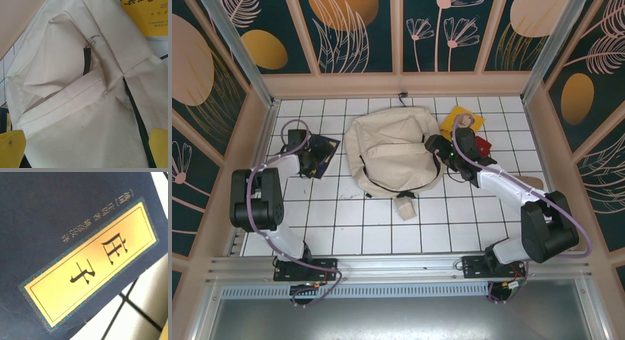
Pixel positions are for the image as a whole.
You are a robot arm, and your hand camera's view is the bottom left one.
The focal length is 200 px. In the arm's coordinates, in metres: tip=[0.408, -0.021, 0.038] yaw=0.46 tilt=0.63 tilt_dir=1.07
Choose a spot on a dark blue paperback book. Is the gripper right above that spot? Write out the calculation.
Dark blue paperback book: pixel (25, 212)
Where the gripper would land: (43, 318)
Gap right in the image ~ -0.010 m
Gap up in the image ~ 0.056 m
Image right, in the arm's axes = (cos(yaw), sin(yaw)) = (cos(0.46), sin(0.46)) = (0.896, 0.444)
Image up, in the arm's axes = (-sin(yaw), cos(yaw)) = (-0.444, 0.896)
Move = gap right * image right + gap up * image up = -0.010 * (0.896, 0.444) + 0.056 * (-0.444, 0.896) = (-0.034, 0.046) m
New position = tip + move = (0.408, -0.021) + (-0.034, 0.046) = (0.374, 0.025) m
Length of the move = sqrt((-0.034)**2 + 0.046**2) = 0.057 m
Lined up (within 0.02 m)? 0.057 >= 0.02, so no
